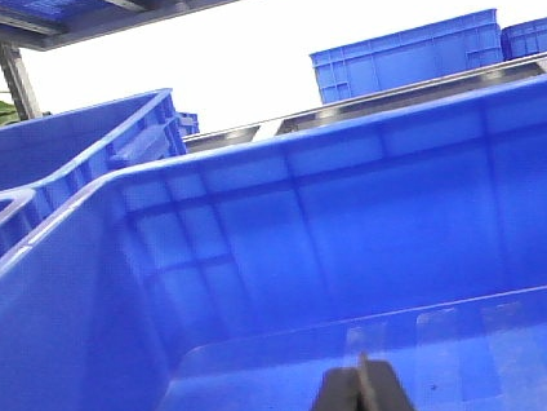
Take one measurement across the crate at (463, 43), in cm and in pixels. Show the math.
Real size ~ 37.7 cm
Opposite edges: (316, 80), (499, 34)
Size in pixels = sqrt((499 - 316)**2 + (80 - 34)**2) = 189 px
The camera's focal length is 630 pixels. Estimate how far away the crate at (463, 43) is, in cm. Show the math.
Depth = focal length * real size / size in pixels = 630 * 37.7 / 189 = 125.7 cm
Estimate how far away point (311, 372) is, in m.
0.45
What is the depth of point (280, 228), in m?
0.46
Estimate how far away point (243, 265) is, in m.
0.48
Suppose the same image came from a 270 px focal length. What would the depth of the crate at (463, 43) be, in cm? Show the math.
Depth = focal length * real size / size in pixels = 270 * 37.7 / 189 = 53.9 cm
